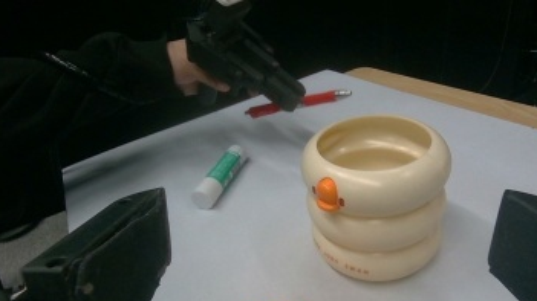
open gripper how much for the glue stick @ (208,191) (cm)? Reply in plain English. Close to 3 centimeters.
